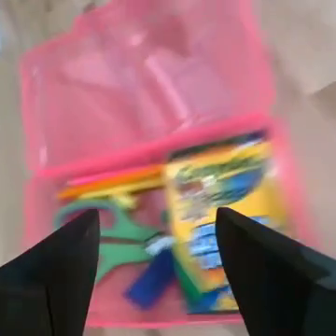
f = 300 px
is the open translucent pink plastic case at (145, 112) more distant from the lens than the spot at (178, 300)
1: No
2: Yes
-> 2
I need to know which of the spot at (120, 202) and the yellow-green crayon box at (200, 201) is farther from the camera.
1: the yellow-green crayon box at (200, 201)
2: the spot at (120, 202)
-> 2
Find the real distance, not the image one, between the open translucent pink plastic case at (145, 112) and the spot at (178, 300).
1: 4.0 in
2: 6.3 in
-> 2
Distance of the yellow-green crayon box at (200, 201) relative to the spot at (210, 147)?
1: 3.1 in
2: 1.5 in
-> 2
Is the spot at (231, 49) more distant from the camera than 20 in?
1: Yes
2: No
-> 2
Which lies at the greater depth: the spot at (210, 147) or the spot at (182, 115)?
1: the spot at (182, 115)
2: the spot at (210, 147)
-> 1
